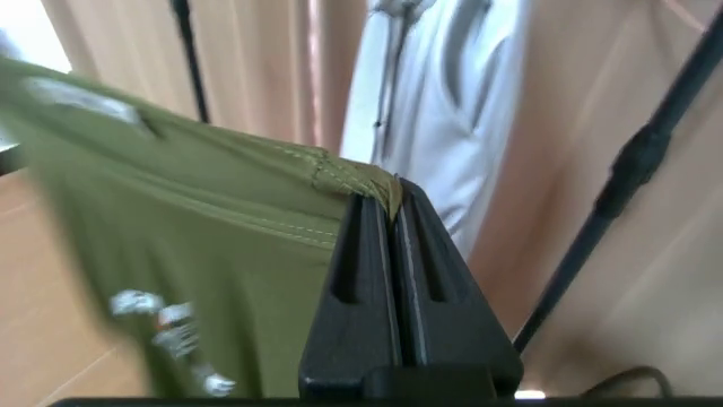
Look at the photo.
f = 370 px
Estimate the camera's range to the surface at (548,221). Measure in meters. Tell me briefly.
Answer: Somewhere near 0.61 m.
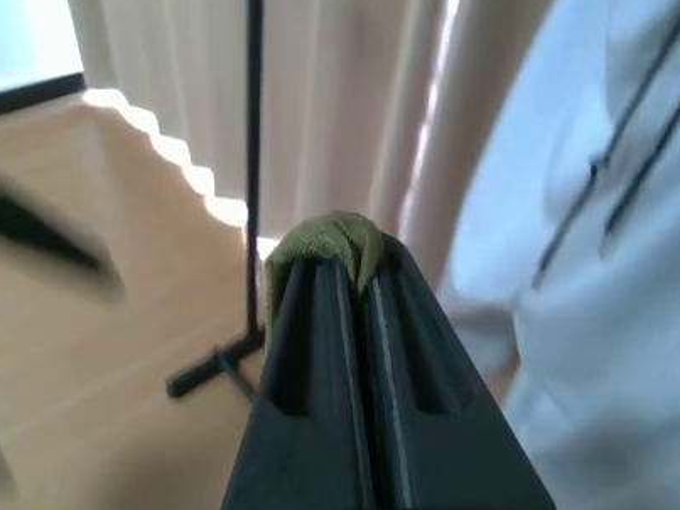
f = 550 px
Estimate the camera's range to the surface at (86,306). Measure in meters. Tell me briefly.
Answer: Somewhere near 1.13 m.
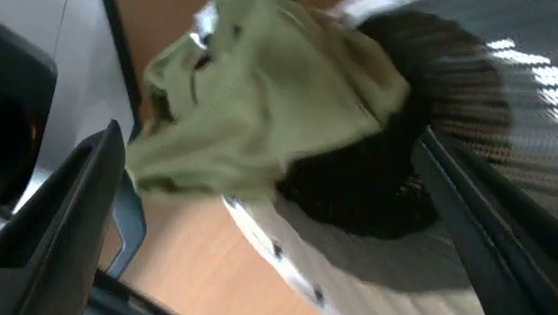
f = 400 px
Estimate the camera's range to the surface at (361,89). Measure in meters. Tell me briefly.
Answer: Somewhere near 0.23 m.
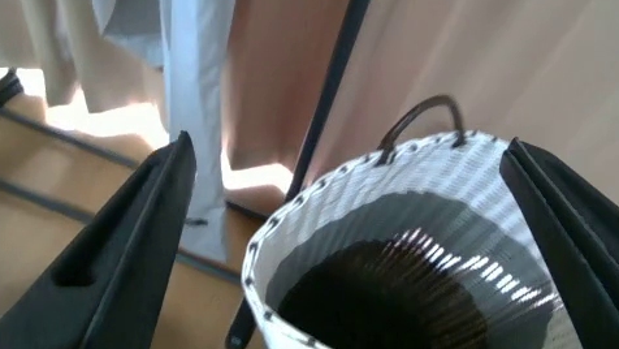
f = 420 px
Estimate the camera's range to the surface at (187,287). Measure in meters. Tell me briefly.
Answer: Somewhere near 0.81 m.
